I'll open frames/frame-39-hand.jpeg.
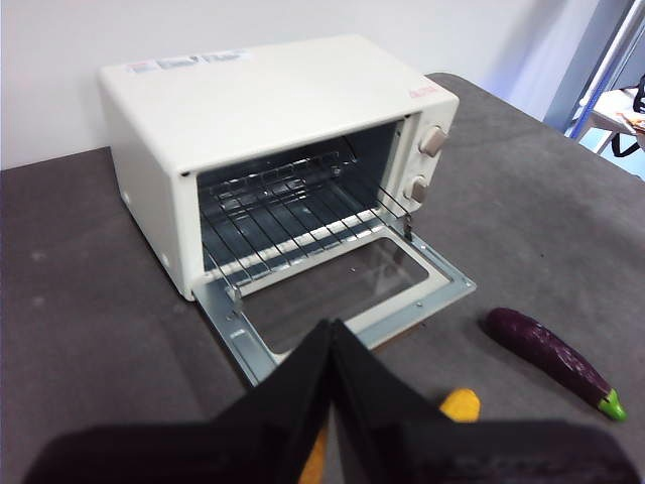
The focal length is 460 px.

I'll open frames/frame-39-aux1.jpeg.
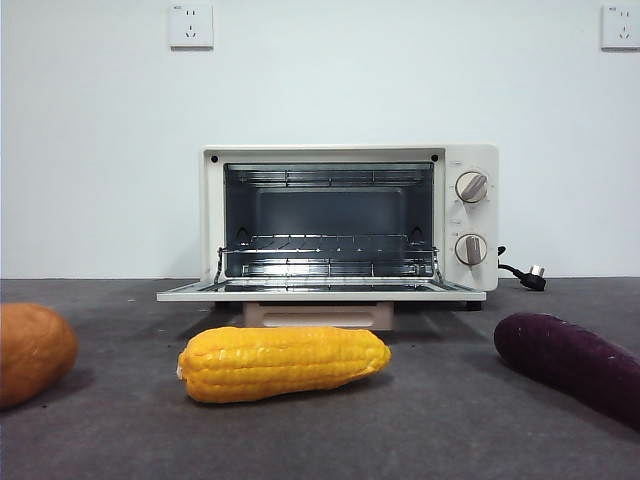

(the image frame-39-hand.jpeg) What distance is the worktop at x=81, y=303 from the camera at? 52.0 centimetres
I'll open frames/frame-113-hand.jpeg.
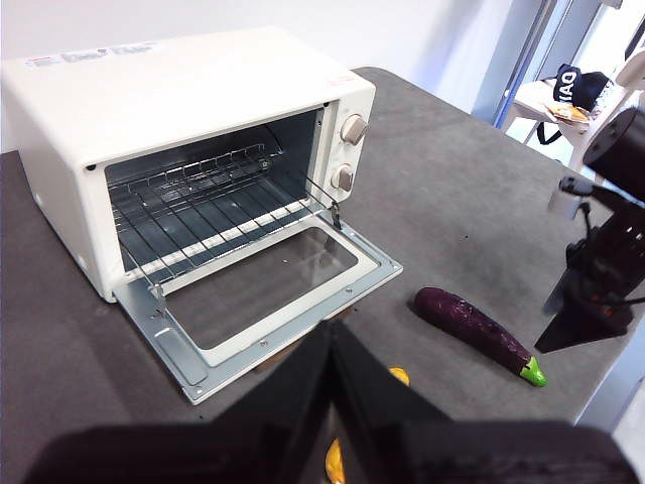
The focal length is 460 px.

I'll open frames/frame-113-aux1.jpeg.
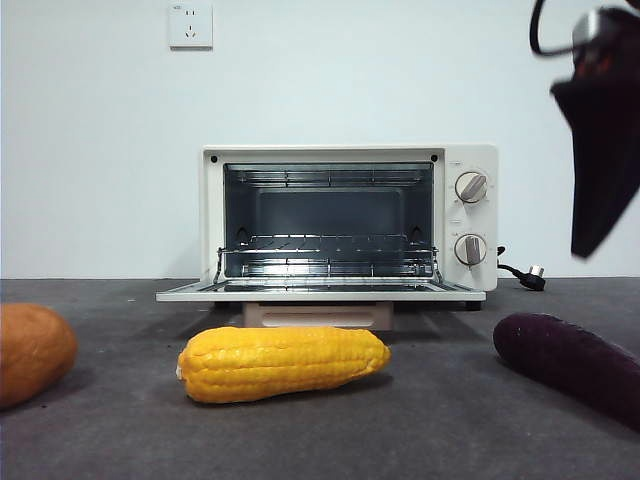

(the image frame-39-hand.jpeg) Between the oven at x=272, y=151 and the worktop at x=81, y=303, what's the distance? 28.8 centimetres
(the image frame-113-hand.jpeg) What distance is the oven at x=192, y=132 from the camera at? 42.7 centimetres
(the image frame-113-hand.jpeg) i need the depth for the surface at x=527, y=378 52.2 centimetres
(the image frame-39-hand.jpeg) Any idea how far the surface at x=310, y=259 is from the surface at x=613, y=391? 36.1 centimetres
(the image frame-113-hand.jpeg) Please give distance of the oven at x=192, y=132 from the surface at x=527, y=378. 44.6 centimetres
